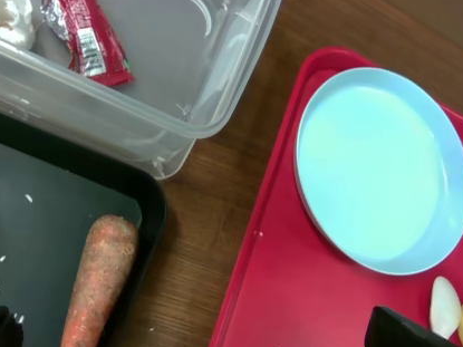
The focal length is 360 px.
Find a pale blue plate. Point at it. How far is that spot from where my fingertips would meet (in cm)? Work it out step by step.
Where the fingertips would meet: at (189, 324), depth ~ 9.5 cm
Pale blue plate: at (384, 169), depth ~ 34.0 cm
Ahead = object depth - fingertip depth = 34.0 - 9.5 = 24.5 cm
Right of the fingertips ~ 18.2 cm
Down from the fingertips ~ -6.0 cm
Straight-line distance = sqrt(ahead**2 + right**2 + down**2) = sqrt(24.5**2 + 18.2**2 + (-6.0)**2) = 31.1 cm
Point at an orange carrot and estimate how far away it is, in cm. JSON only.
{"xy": [93, 291], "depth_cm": 22.6}
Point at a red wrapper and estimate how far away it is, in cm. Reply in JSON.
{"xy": [87, 40], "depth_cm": 26.8}
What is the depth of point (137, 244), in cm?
23.8
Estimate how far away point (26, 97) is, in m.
0.25
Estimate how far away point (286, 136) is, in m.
0.32
